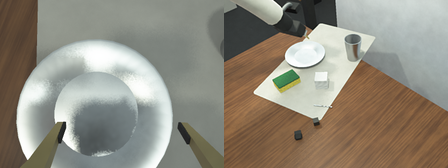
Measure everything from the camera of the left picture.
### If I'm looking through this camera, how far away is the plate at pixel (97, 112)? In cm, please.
22.7 centimeters.

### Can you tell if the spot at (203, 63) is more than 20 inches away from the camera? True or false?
False.

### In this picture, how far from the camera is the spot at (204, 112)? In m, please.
0.248 meters.

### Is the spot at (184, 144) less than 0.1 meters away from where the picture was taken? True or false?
False.

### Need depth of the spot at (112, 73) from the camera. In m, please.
0.238 meters.

